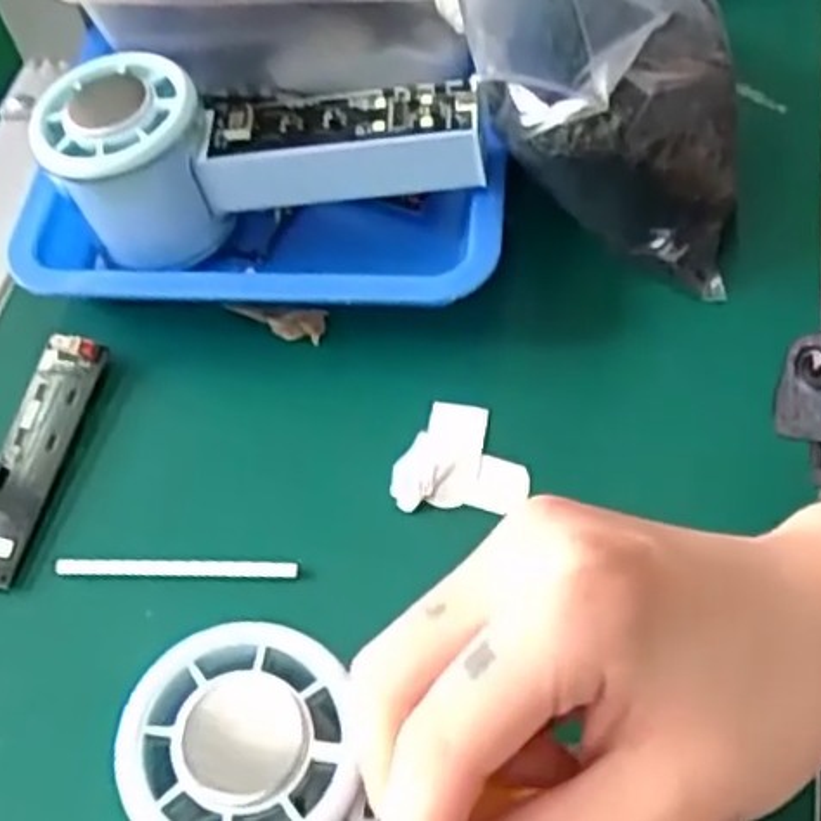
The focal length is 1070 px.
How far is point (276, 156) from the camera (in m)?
0.359
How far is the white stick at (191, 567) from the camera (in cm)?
33.6
